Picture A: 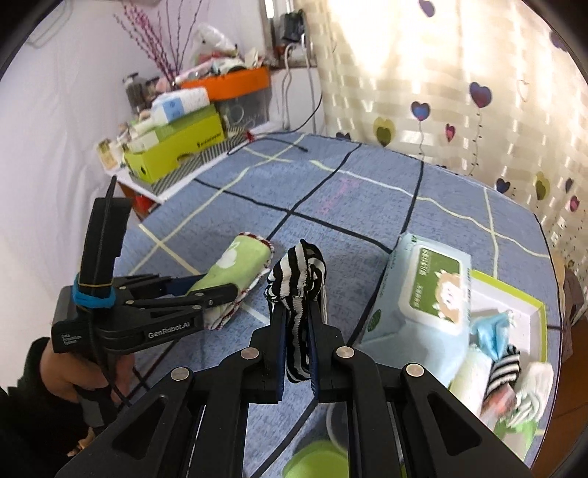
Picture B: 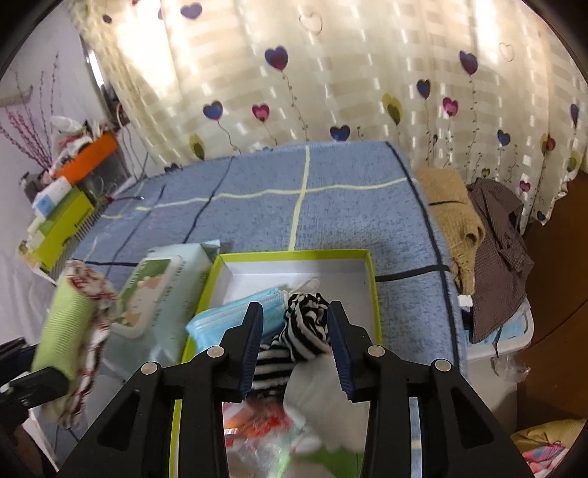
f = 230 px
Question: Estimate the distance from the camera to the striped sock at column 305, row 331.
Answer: 138 millimetres

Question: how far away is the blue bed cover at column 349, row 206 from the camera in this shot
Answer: 286 millimetres

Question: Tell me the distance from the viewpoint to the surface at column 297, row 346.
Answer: 137 millimetres

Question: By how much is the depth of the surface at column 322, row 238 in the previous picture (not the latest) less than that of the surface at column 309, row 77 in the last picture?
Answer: 71 millimetres

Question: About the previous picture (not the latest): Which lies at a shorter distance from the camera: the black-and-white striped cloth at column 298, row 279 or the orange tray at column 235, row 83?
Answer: the black-and-white striped cloth

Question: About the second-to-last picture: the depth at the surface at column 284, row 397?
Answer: 181 millimetres

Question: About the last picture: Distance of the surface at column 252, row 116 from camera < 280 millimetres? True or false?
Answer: false

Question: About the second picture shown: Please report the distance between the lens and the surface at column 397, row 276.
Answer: 203 millimetres

